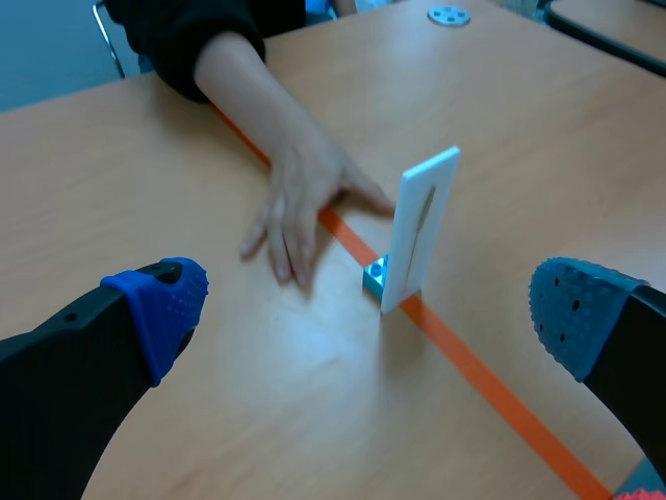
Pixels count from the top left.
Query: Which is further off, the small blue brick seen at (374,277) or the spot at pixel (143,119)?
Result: spot at pixel (143,119)
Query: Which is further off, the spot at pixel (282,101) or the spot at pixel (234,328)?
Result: spot at pixel (282,101)
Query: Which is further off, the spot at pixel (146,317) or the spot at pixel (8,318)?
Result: spot at pixel (8,318)
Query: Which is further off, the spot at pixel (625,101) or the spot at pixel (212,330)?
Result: spot at pixel (625,101)
